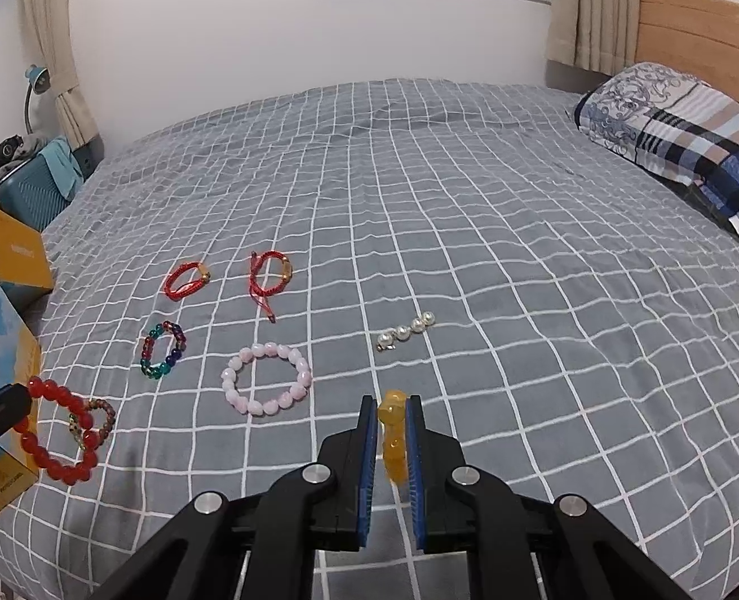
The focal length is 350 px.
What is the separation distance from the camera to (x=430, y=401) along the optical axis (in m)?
0.238

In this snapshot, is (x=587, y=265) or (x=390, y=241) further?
(x=390, y=241)

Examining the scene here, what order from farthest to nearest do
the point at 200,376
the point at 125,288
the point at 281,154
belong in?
the point at 281,154
the point at 125,288
the point at 200,376

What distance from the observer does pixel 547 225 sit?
0.388 metres

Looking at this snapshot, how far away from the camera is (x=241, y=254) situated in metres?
0.407

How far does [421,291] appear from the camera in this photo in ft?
1.064

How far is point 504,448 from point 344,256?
255 millimetres

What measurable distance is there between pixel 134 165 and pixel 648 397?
4.204ft

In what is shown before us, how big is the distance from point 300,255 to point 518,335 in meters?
0.250

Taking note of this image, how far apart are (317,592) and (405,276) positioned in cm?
28.1

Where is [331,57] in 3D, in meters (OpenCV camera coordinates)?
(-0.140, -0.800, 0.940)

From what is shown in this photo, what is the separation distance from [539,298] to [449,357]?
11.5 cm

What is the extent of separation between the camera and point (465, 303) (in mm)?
310

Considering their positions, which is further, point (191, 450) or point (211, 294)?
point (211, 294)

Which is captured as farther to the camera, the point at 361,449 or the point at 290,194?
the point at 290,194

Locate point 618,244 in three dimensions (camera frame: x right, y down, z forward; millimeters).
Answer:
(301, -73, 341)

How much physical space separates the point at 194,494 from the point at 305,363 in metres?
0.136

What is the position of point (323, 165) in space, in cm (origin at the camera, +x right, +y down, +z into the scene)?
(-9.3, -26.7, 65.0)

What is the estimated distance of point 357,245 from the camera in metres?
0.391

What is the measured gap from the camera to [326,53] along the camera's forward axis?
92.9 centimetres

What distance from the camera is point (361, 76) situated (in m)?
0.993

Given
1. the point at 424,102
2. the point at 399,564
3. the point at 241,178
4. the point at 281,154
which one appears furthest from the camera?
the point at 424,102

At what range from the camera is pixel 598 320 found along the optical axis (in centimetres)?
27.2
